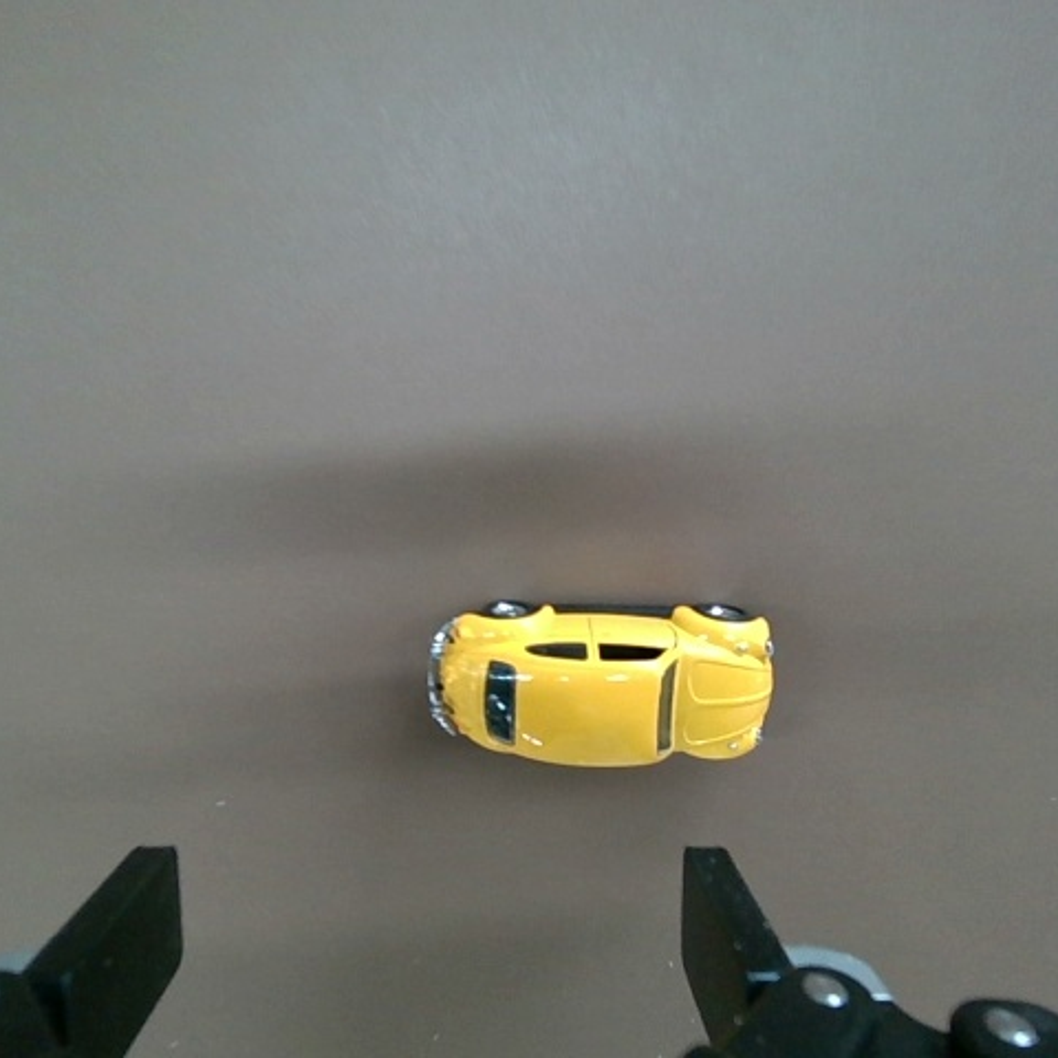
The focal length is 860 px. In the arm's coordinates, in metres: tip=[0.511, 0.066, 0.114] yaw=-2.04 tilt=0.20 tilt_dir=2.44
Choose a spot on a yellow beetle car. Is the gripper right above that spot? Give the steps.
Yellow beetle car: at (556, 684)
Where the gripper would land: (469, 645)
Error right in the image ≈ 0.026 m
Error up in the image ≈ -0.007 m
Image right, in the arm's axes = (cos(yaw), sin(yaw)) = (cos(-2.04), sin(-2.04)) = (-0.452, -0.892)
Image up, in the arm's axes = (-sin(yaw), cos(yaw)) = (0.892, -0.452)
Move = error right · image right + error up · image up = 0.026 · (-0.452, -0.892) + (-0.007) · (0.892, -0.452) = (-0.018, -0.020) m
New position = tip + move = (0.511, 0.066) + (-0.018, -0.020) = (0.493, 0.046) m
Distance to move = √((-0.018)² + (-0.020)²) = 0.027 m
Lined up (within 0.02 m)? 0.027 ≥ 0.02, so no
